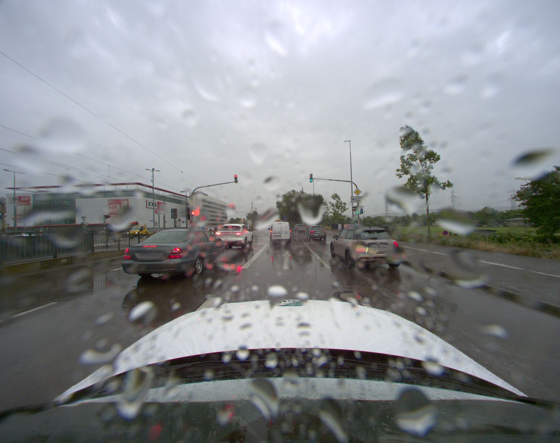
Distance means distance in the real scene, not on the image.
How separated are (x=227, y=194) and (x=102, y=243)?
6.32 meters

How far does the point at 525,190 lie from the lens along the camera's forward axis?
95.9 ft

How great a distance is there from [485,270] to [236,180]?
63.8 feet

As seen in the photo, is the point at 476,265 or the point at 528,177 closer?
the point at 476,265

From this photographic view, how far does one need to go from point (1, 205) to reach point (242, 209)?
111 feet

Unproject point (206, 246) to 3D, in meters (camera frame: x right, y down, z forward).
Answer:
(-2.60, 0.87, 7.00)

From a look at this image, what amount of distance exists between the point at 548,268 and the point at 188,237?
10026 mm

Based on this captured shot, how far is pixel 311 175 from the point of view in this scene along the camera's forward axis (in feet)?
70.0

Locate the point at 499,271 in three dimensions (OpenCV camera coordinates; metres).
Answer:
(5.82, 1.36, 5.66)

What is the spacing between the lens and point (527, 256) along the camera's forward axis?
24.3 feet

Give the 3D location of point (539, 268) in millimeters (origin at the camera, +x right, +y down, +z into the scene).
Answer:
(6953, 1289, 5696)

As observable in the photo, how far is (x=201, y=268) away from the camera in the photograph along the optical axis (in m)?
6.64

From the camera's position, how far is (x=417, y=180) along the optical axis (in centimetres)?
1551

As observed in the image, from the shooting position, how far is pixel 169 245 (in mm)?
5564

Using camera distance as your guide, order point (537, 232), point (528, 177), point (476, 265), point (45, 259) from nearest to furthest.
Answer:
point (476, 265)
point (45, 259)
point (528, 177)
point (537, 232)

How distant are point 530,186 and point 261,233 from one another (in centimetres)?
4114

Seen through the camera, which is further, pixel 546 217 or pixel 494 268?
pixel 546 217

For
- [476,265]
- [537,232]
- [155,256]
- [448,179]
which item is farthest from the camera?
[537,232]

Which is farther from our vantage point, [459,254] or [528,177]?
[528,177]

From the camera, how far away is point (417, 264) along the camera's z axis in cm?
721

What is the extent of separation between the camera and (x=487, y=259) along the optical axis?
282 inches

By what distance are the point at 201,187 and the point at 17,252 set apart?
1575 cm

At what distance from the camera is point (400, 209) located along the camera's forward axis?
20009mm
